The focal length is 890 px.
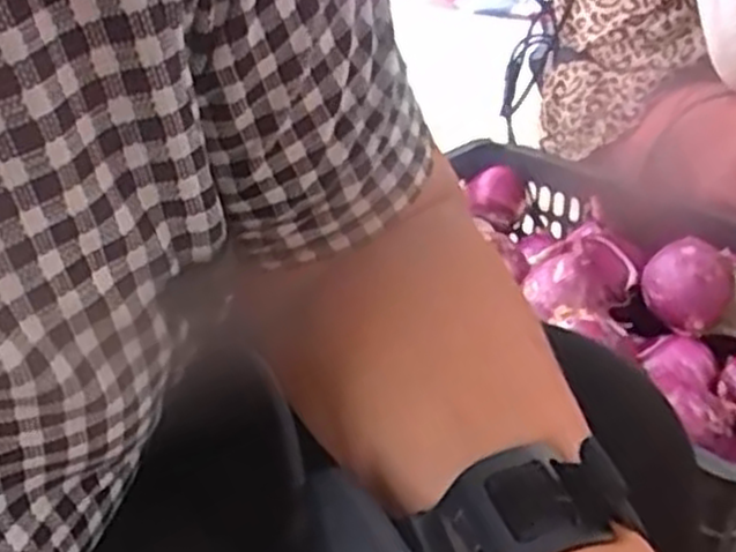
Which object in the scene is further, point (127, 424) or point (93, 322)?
point (127, 424)

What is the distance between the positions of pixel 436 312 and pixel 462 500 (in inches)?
3.10

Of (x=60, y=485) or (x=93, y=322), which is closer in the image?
(x=93, y=322)

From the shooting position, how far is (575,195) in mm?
990

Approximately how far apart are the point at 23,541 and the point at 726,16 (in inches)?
29.46

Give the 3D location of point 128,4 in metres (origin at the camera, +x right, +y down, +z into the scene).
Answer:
(-0.061, -0.069, 0.222)

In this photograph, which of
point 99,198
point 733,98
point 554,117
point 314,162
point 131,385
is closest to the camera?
point 99,198

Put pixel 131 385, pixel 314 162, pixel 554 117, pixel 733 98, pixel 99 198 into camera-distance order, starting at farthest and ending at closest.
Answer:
pixel 554 117, pixel 733 98, pixel 314 162, pixel 131 385, pixel 99 198

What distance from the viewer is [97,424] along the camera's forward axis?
10.50 inches

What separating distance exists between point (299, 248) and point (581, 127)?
0.768m

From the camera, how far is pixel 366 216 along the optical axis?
33.3cm

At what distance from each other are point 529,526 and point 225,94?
15.5cm

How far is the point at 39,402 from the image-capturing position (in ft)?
0.789

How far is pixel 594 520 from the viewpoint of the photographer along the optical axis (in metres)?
0.248

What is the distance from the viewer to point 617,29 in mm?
978

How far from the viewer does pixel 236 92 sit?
0.273m

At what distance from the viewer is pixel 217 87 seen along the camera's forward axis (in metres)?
0.271

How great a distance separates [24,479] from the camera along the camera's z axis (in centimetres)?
26.9

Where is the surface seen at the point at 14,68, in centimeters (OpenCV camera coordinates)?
(-8.5, -5.0, 20.9)

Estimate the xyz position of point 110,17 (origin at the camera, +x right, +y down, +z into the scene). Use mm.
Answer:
(-66, -66, 224)

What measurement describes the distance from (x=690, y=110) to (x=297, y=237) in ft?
2.330

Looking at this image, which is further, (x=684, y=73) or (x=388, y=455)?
(x=684, y=73)

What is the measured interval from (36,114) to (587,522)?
0.182 meters
